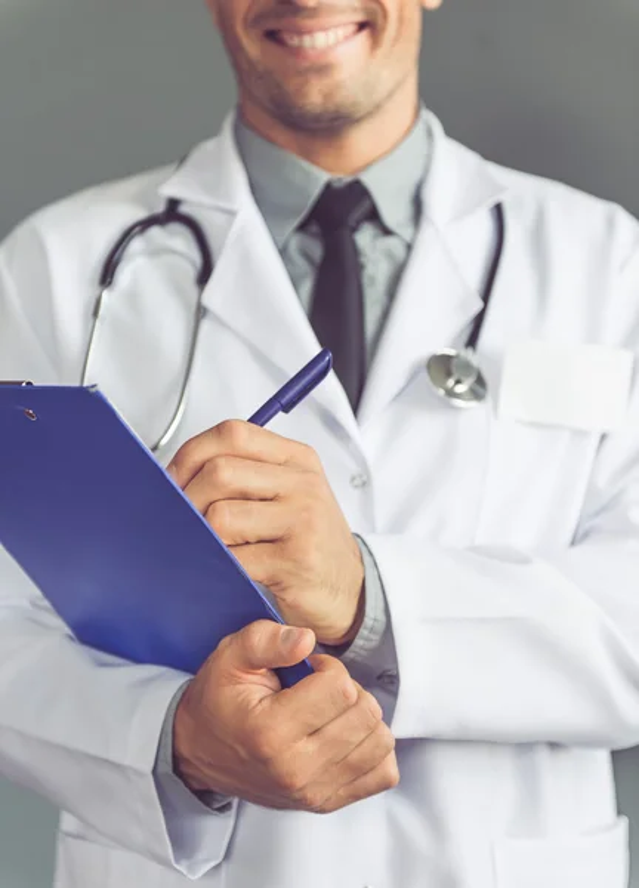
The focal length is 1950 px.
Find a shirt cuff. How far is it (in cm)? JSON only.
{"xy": [172, 779], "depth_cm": 127.1}
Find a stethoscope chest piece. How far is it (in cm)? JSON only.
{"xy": [457, 378], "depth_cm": 138.5}
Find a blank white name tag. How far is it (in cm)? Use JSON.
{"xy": [567, 385], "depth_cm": 140.1}
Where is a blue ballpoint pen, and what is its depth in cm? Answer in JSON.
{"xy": [295, 388], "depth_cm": 118.8}
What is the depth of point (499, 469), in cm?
138.6
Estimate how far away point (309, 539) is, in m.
1.200
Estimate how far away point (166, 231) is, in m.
1.467
